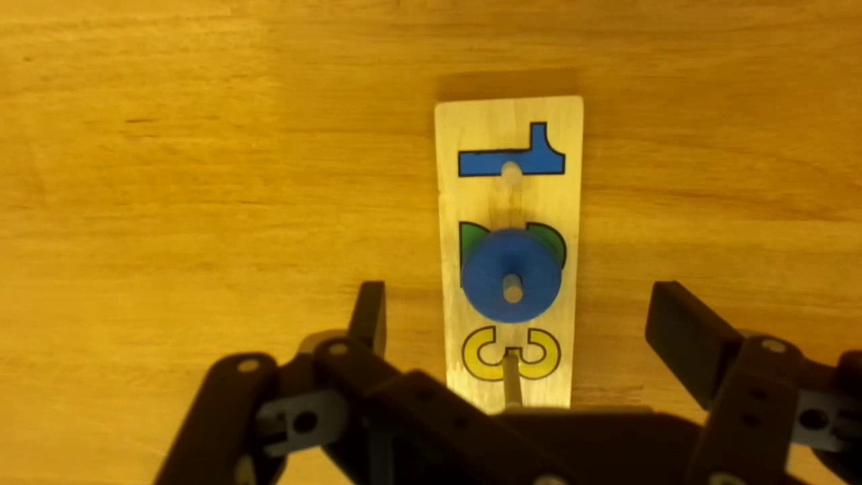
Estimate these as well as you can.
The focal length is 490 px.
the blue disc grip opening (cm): 4
